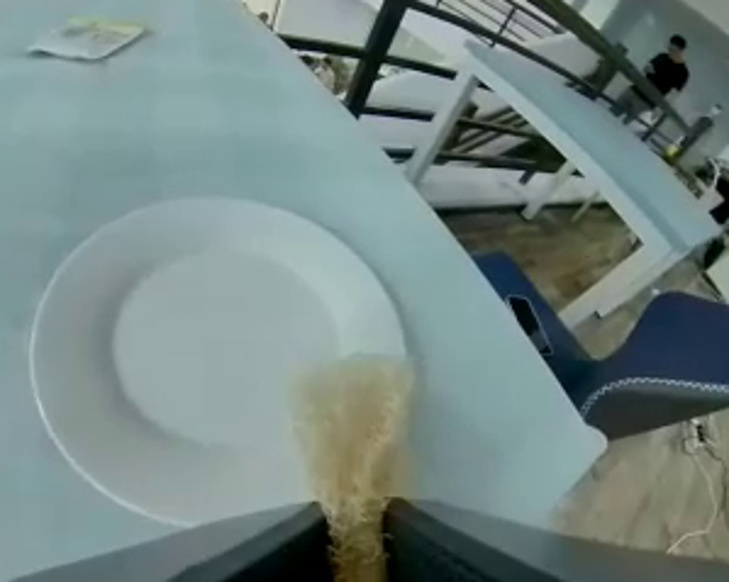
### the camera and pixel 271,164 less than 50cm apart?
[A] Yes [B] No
A

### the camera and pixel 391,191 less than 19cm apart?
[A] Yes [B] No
B

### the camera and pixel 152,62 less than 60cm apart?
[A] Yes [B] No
A

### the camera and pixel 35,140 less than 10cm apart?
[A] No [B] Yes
A

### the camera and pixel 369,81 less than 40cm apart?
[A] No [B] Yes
A

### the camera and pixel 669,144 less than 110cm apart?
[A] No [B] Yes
A

